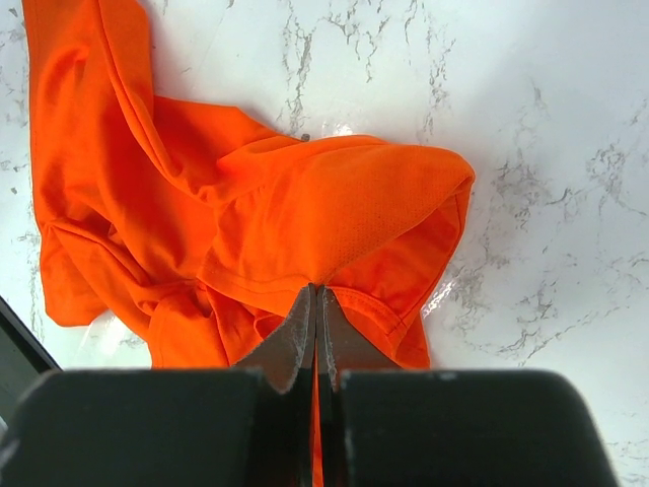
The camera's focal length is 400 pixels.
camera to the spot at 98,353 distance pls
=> 42 centimetres
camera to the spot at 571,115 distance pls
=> 22 centimetres
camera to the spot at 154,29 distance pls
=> 33 centimetres
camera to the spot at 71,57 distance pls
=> 36 centimetres
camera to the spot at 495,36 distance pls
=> 23 centimetres
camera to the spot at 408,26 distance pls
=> 25 centimetres
